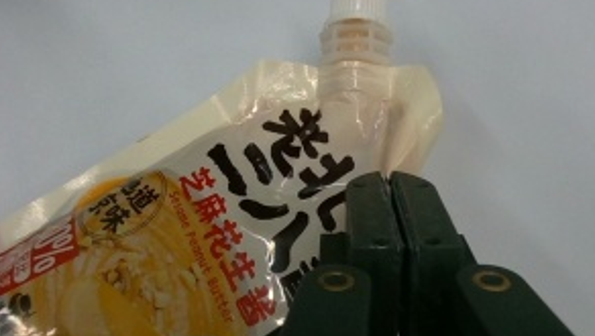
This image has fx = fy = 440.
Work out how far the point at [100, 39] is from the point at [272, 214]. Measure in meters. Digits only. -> 0.111
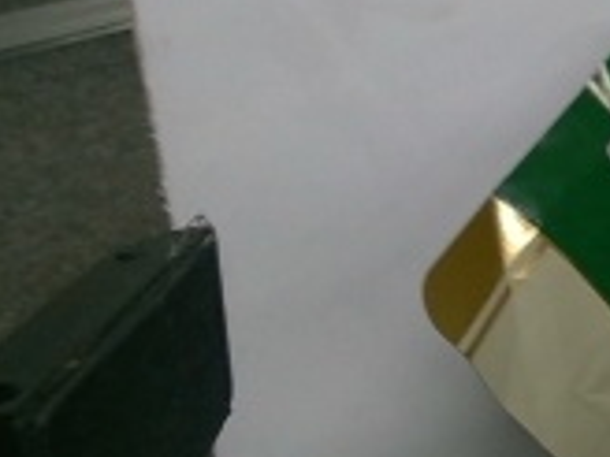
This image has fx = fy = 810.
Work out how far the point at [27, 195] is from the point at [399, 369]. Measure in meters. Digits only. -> 0.988
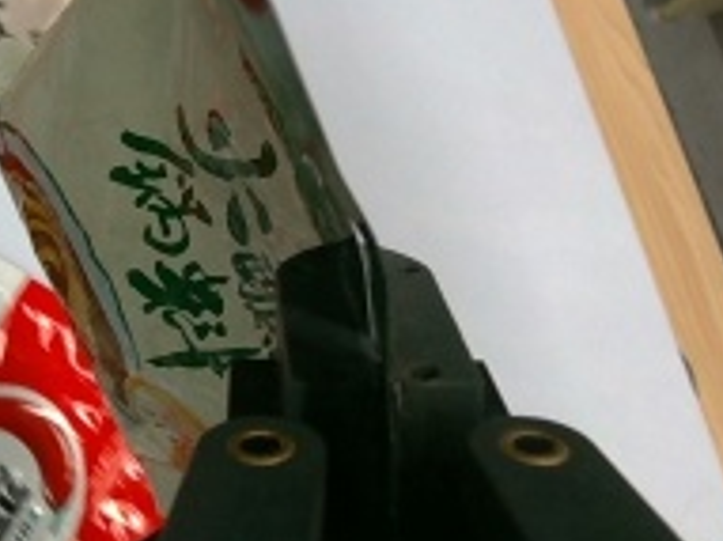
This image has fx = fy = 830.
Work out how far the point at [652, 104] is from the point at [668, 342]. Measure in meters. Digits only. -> 0.158
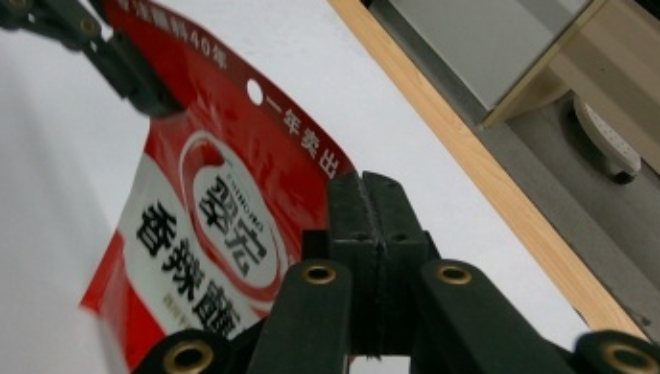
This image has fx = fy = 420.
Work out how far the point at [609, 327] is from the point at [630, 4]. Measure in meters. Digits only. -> 1.086
